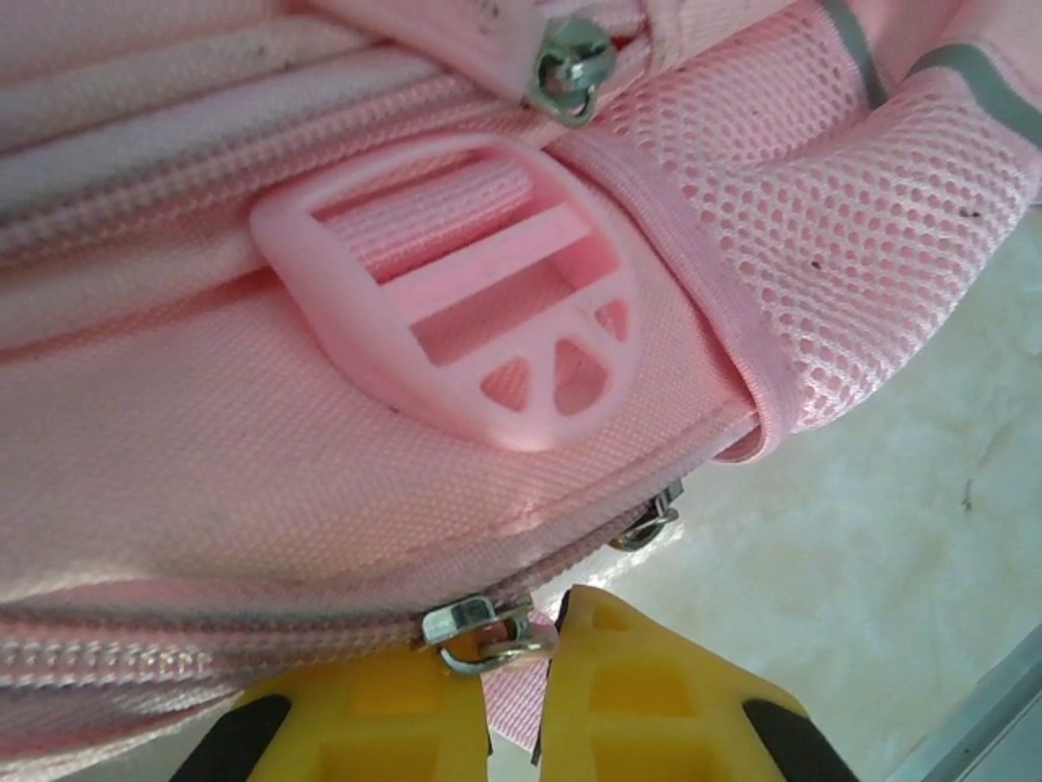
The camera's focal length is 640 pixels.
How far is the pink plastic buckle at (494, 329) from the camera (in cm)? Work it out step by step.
Physical size ≈ 3.9 cm
Edge pixels: (379, 151), (568, 442)
Apparent size = √((568 - 379)² + (442 - 151)²) = 347 px
Distance = focal length × physical size / apparent size = 640 × 3.9 / 347 = 7.2 cm
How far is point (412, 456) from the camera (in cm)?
6.8
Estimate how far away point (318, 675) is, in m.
0.07
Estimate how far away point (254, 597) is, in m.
0.06
